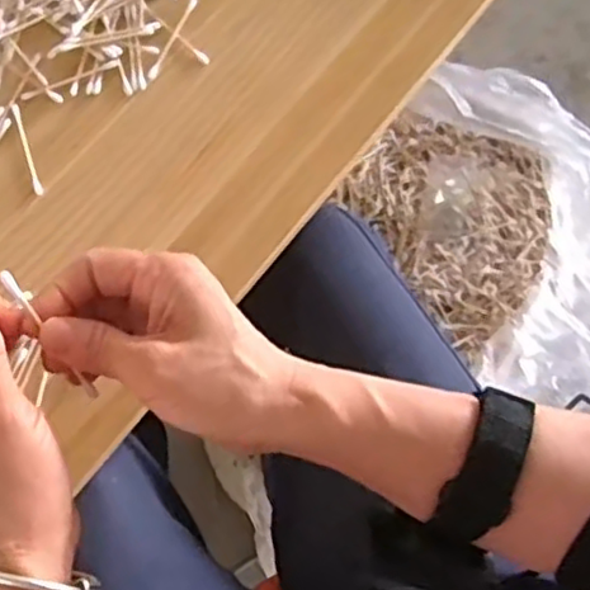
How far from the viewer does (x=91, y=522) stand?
0.492 meters

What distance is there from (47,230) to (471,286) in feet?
2.025

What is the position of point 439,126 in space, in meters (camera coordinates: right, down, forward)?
(0.190, -0.223, 1.101)

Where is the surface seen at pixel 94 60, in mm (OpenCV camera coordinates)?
(-152, -174, 589)

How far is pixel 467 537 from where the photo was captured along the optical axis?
0.354 m

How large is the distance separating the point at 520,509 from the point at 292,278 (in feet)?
0.974

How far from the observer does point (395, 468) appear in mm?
336

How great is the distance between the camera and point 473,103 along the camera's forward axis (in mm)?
1054

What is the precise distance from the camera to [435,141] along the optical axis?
1.098 metres

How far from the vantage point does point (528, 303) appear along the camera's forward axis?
3.281 feet

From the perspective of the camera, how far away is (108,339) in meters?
0.321

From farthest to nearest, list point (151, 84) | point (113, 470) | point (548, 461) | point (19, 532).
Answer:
1. point (151, 84)
2. point (113, 470)
3. point (548, 461)
4. point (19, 532)

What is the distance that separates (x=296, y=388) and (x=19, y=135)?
351 millimetres

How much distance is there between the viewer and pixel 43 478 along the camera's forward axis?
29.6 cm

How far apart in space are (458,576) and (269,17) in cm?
43.7

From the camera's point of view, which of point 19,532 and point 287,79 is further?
point 287,79

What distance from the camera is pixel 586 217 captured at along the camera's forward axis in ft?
3.154

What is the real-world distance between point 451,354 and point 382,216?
479 mm

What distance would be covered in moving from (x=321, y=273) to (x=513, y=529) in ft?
0.971

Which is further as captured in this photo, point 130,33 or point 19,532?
point 130,33

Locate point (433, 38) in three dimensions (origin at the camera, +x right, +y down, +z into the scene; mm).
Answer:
(104, -196, 638)

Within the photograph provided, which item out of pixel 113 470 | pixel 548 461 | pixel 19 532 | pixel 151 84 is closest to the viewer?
pixel 19 532

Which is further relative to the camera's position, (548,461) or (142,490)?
(142,490)
